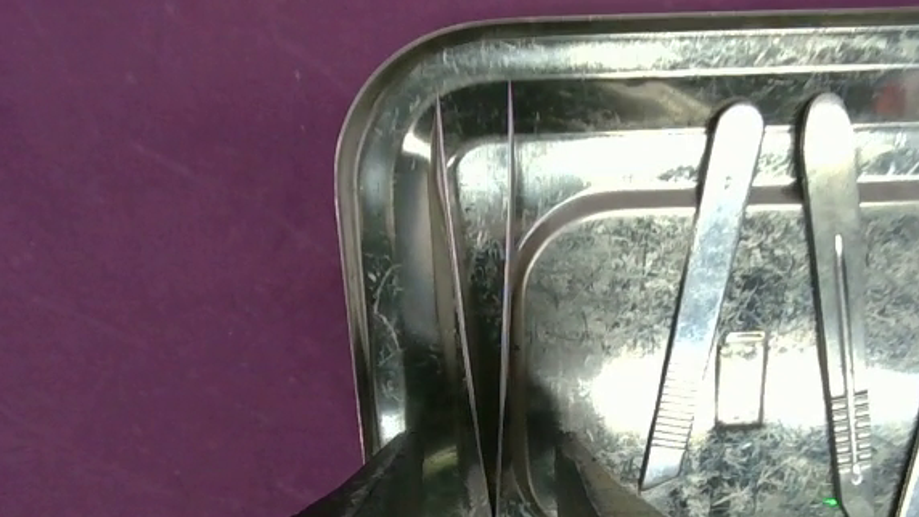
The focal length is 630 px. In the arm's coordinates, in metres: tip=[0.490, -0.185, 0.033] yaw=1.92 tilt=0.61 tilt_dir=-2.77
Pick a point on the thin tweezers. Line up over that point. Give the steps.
Thin tweezers: at (487, 500)
Spot straight below the gripper: (492, 422)
Error right in the image ≈ -0.002 m
Error up in the image ≈ -0.022 m
Image right, in the arm's axes = (cos(yaw), sin(yaw)) = (cos(1.92), sin(1.92)) = (-0.342, 0.940)
Image up, in the arm's axes = (-sin(yaw), cos(yaw)) = (-0.940, -0.342)
Move = error right * image right + error up * image up = -0.002 * (-0.342, 0.940) + (-0.022) * (-0.940, -0.342) = (0.021, 0.006) m
Target = tip + move = (0.490, -0.185) + (0.021, 0.006) = (0.511, -0.179) m
Distance to move = sqrt(0.021^2 + 0.006^2) = 0.022 m
Lined up before moving (within 0.02 m)? 0.022 >= 0.02, so no
